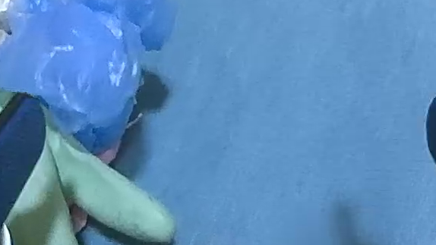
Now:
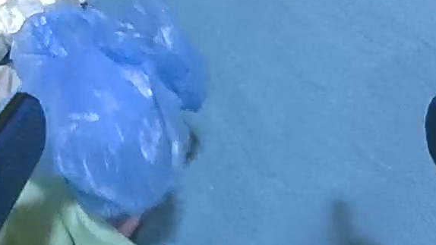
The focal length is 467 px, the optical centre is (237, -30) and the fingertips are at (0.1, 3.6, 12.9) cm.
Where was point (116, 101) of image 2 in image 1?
[91, 38]
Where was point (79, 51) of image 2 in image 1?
[64, 5]
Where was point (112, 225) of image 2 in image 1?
[90, 151]
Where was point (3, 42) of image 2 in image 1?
out of view
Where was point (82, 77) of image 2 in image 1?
[64, 21]
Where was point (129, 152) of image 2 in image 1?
[99, 76]
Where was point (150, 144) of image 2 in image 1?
[116, 71]
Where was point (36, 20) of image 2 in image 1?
out of view
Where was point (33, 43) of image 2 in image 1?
[26, 4]
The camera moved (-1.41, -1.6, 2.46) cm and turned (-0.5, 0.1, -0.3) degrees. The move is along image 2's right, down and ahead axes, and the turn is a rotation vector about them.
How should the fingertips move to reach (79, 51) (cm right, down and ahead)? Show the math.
In image 1: (64, 5)
Lens distortion: noticeable, but triangulation still works here
With the camera's turn undone = (64, 5) rotated by (0.5, -0.1, 0.3) degrees = (63, 0)
Parallax in y = 0 - 51 = -51 px
Pixels from centre = 0 - (-30) = 30 px
Depth = (focal length * move down - pixels from centre * move ahead) / parallax = (467 * (-1.6) - 30 * 2.46) / (-51) = (-747.2 - 73.8) / (-51) = -821 / (-51) = 16.1 cm
Right of the camera: about -5.7 cm
Down from the camera: about 3.0 cm
From the fingertips = (right, down, depth) - fingertips = (-5.7, 3.0, 16.1) - (0.1, 3.6, 12.9) = (-5.8, -0.6, 3.2) cm
Would closing now pinch that exact spot? no
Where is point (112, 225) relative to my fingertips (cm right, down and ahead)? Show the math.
In image 1: (90, 151)
Lens distortion: too large to triangulate
Depth: about 13.7 cm
Right of the camera: about -4.2 cm
Down from the camera: about 8.7 cm
From the fingertips = (right, down, depth) - fingertips = (-4.2, 8.7, 13.7) - (0.1, 3.6, 12.9) = (-4.3, 5.1, 0.8) cm
Would closing now pinch that exact spot? no
